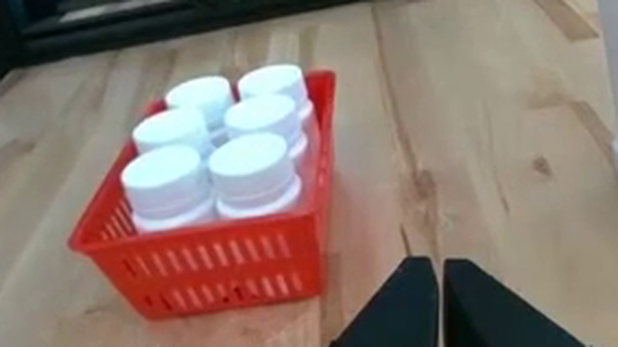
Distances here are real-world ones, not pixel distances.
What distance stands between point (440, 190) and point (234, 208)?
13.0 centimetres

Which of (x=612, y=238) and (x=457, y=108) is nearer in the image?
(x=612, y=238)

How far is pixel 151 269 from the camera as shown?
323 mm

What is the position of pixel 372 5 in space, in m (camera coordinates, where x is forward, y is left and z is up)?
(0.690, -0.063, 0.164)

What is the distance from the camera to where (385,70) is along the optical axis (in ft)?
1.801

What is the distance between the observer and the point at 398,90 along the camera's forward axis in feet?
1.693

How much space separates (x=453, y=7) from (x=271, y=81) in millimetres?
315

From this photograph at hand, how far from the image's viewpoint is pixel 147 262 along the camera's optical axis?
0.321 metres

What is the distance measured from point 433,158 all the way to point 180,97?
0.151 metres

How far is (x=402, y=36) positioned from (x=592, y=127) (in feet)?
0.761

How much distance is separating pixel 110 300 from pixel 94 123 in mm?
245

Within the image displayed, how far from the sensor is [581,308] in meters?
0.290

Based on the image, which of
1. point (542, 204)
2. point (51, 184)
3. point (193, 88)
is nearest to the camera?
point (542, 204)

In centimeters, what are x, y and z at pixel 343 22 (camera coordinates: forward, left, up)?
(66.3, -3.4, 14.1)

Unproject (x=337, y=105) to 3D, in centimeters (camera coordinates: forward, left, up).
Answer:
(51.7, -2.2, 4.9)

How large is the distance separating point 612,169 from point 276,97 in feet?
0.605

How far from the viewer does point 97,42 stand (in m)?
0.749

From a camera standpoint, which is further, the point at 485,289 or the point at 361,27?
the point at 361,27

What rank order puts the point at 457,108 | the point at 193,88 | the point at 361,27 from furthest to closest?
the point at 361,27 > the point at 457,108 > the point at 193,88

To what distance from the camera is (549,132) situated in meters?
0.417

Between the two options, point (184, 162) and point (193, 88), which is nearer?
point (184, 162)

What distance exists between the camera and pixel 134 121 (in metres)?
0.576

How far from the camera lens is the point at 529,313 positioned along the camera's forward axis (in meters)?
0.082
